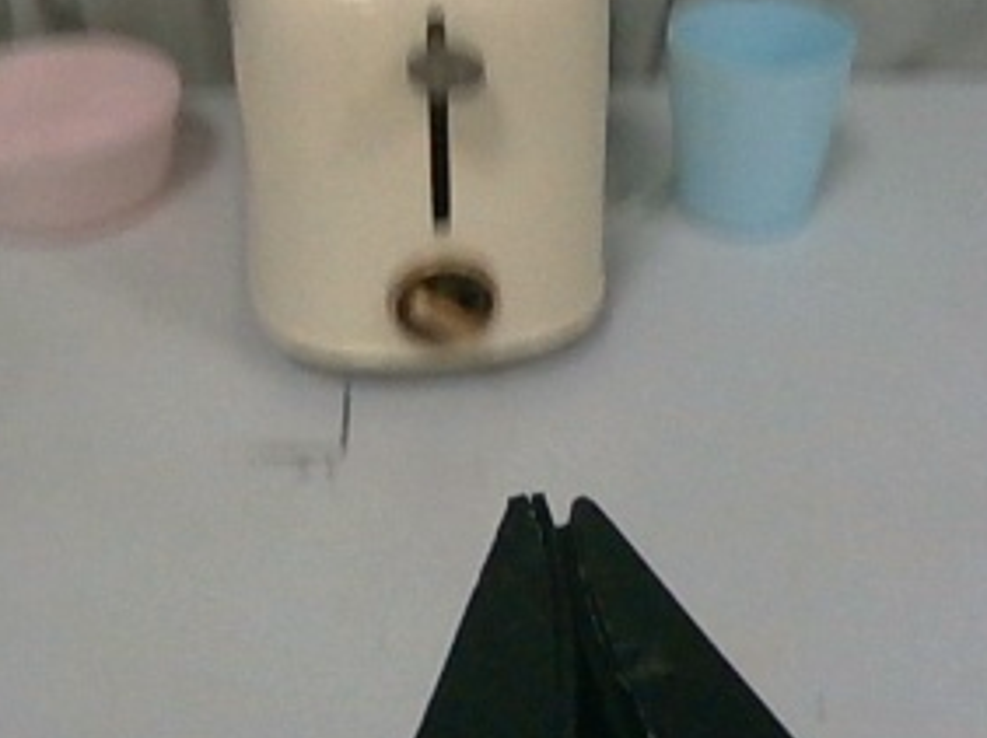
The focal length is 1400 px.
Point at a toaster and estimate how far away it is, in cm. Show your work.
Pixel: (418, 47)
Edge pixels: (236, 78), (607, 78)
Span in the image = 607 - 236 = 371 px
True span ≈ 12.5 cm
Distance = focal length × true span / span in the image = 1400 × 12.5 / 371 = 47.2 cm
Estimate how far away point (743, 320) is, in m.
0.54
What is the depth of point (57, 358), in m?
0.53
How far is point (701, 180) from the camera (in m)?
0.59
